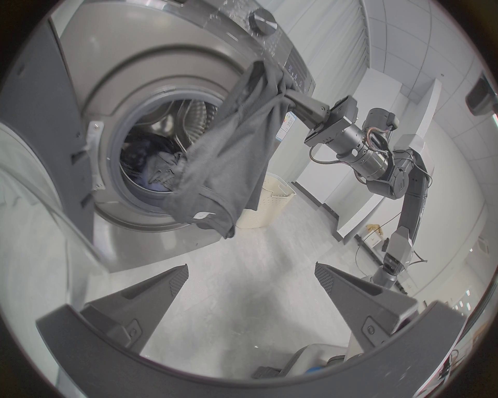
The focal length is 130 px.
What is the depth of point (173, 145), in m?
0.489
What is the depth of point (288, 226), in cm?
128.1
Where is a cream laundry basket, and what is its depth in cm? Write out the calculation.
Position in the image: (277, 190)
Opposite edges: (253, 227), (283, 180)
Apparent size = √((283 − 253)² + (227 − 180)²) = 56 px
True size ≈ 44.6 cm
Distance from the camera = focal length × true size ÷ apparent size = 130 × 44.6 ÷ 56 = 103.5 cm
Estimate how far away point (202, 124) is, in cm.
52.2
